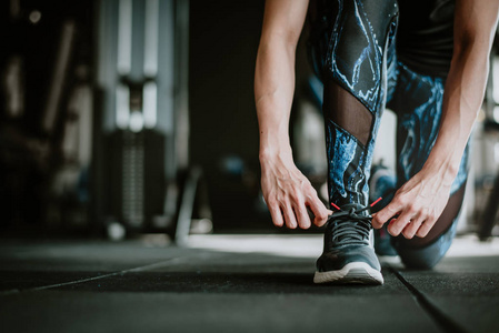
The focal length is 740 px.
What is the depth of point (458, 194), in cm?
146.1
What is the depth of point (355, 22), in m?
1.178
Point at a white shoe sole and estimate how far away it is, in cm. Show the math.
Pixel: (351, 274)
Edges: (313, 276), (382, 275)
Span in pixels = √((382 − 313)² + (276 − 275)²) = 69 px
Actual span ≈ 9.9 cm
Distance from the camera = focal length × actual span / span in pixels = 740 × 9.9 / 69 = 106.2 cm
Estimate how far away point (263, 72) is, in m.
1.189
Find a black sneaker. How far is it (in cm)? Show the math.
Pixel: (349, 249)
Edges: (347, 282), (350, 204)
Span in pixels = √((350 − 347)² + (282 − 204)²) = 78 px
Actual span ≈ 11.6 cm
Distance from the camera = focal length × actual span / span in pixels = 740 × 11.6 / 78 = 110.1 cm
